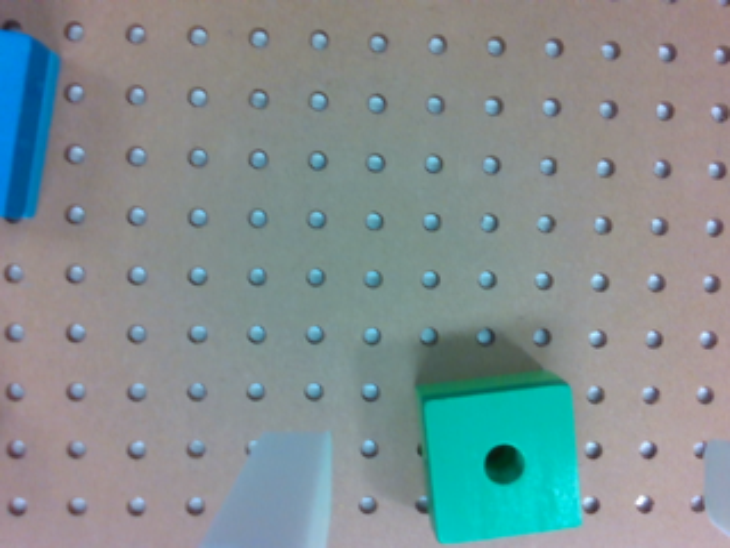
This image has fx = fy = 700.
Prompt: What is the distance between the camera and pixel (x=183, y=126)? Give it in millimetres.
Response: 297 mm

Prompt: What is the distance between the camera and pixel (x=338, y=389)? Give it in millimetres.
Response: 309 mm

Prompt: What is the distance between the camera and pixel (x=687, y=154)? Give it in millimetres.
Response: 312 mm

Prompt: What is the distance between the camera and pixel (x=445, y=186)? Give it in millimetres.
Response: 305 mm

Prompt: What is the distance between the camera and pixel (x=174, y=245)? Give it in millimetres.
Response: 300 mm

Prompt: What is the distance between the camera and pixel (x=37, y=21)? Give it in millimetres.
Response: 292 mm

